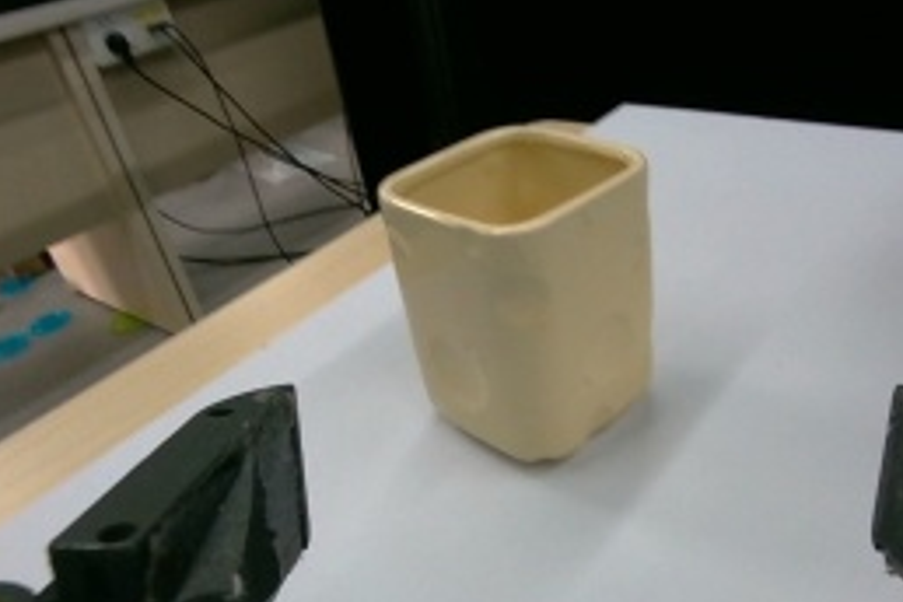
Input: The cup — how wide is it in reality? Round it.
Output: approx. 0.10m
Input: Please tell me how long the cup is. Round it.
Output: approx. 0.14m
